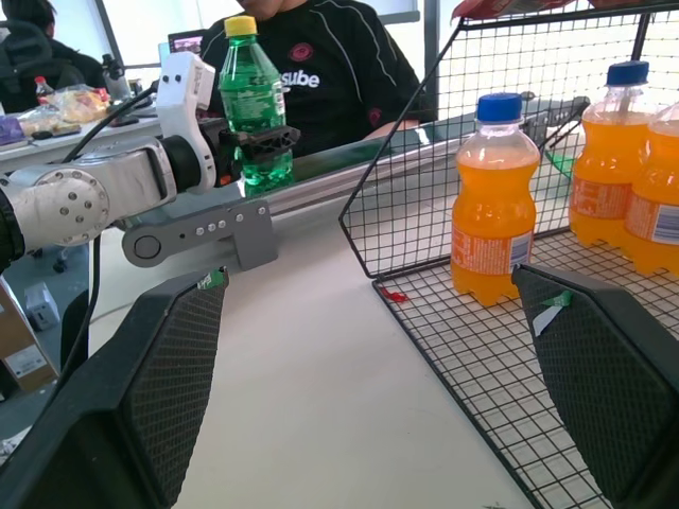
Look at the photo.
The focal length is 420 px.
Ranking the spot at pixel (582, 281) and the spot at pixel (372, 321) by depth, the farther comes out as the spot at pixel (372, 321).
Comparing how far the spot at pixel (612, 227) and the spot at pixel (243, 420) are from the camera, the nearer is the spot at pixel (243, 420).
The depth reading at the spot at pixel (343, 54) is 0.880 metres.
